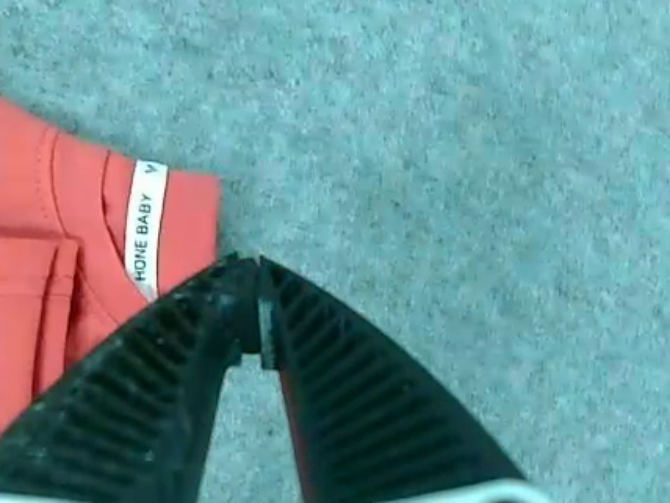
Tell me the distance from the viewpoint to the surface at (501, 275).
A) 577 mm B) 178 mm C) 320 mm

C

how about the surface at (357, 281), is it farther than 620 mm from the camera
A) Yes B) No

B

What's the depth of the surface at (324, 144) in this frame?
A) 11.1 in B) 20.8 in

A

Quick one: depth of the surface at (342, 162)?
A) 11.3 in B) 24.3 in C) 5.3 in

A

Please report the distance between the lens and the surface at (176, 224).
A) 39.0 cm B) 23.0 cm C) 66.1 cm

B

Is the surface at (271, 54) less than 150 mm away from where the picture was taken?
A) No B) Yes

A

